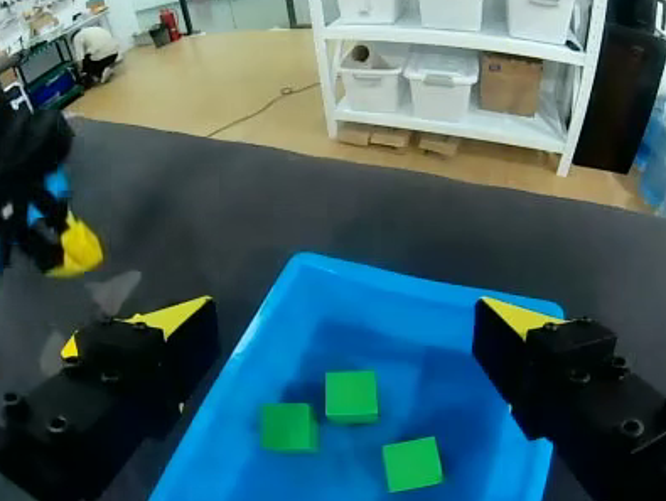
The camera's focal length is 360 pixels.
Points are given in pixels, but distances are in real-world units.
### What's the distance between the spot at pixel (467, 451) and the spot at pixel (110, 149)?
Approximately 62.9 centimetres.

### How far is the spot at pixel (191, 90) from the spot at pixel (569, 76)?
Approximately 240.2 centimetres.

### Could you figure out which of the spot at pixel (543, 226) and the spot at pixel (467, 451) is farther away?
The spot at pixel (543, 226).

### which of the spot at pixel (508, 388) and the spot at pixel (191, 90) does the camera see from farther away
The spot at pixel (191, 90).

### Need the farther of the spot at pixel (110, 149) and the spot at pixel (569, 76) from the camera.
The spot at pixel (569, 76).

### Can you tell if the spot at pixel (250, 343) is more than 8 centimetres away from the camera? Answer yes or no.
Yes.

